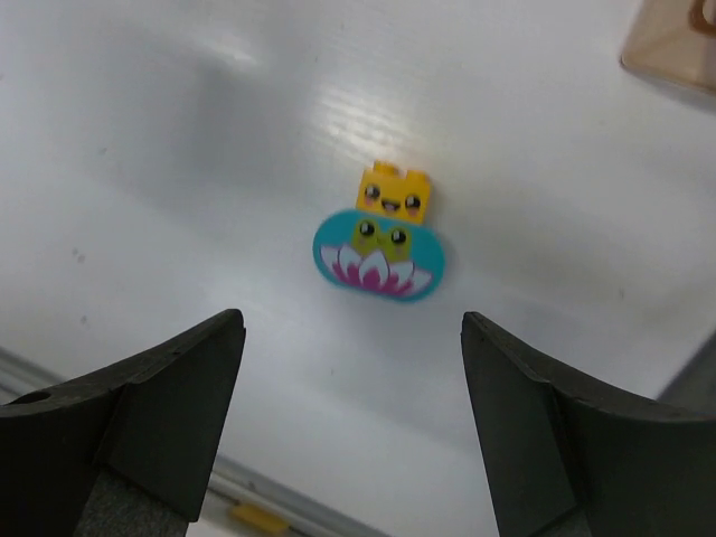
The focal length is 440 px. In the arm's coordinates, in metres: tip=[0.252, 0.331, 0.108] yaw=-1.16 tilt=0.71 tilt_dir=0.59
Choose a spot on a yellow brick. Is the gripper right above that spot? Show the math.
Yellow brick: pixel (394, 192)
Spot straight below the gripper: (376, 283)
Gap right in the image ≈ 0.009 m
Gap up in the image ≈ 0.042 m
Image right, in the arm's axes = (cos(yaw), sin(yaw)) = (cos(-1.16), sin(-1.16)) = (0.399, -0.917)
Image up, in the arm's axes = (-sin(yaw), cos(yaw)) = (0.917, 0.399)
Move = gap right × image right + gap up × image up = 0.009 × (0.399, -0.917) + 0.042 × (0.917, 0.399) = (0.042, 0.009) m
New position = tip + move = (0.252, 0.331) + (0.042, 0.009) = (0.294, 0.340) m
Distance to move = √(0.042² + 0.009²) = 0.043 m
Lined up (within 0.02 m)? 0.043 ≥ 0.02, so no
